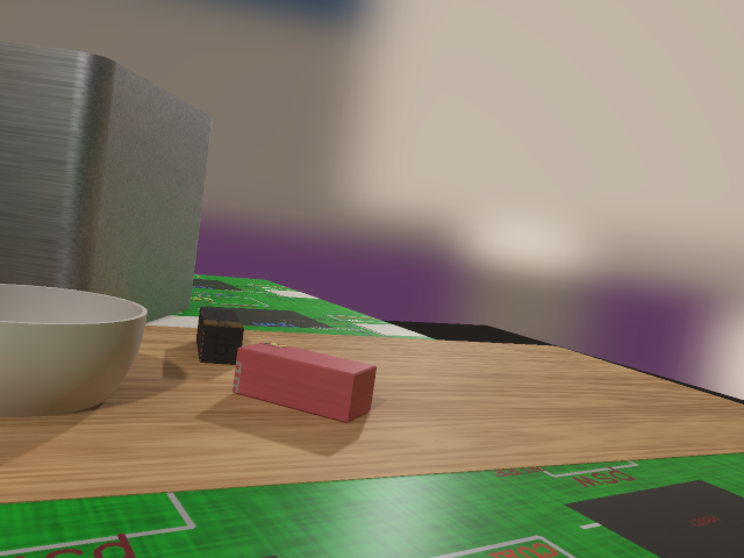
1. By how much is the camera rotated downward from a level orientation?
4°
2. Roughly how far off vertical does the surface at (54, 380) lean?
19°
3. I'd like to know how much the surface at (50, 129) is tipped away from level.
90°
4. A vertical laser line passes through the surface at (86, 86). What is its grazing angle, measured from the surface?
0°
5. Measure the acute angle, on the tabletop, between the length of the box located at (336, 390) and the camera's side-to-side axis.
22°
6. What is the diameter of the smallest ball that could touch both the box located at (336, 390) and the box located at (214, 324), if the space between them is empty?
1.5 inches
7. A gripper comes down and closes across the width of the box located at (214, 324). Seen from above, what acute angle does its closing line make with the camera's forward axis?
73°
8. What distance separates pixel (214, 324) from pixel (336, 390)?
4.2 inches
